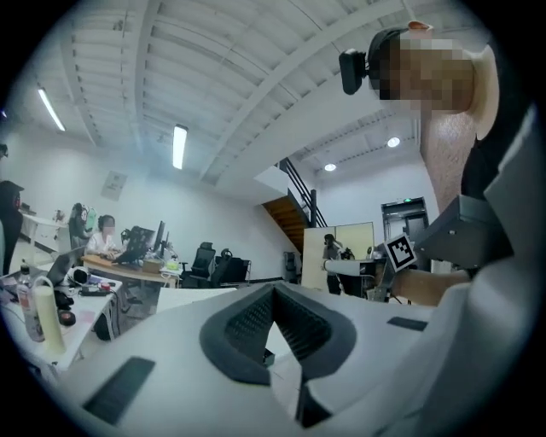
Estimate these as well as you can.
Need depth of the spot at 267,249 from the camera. 6.38m
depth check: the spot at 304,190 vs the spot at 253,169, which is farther the spot at 304,190
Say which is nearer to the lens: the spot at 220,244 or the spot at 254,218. the spot at 220,244
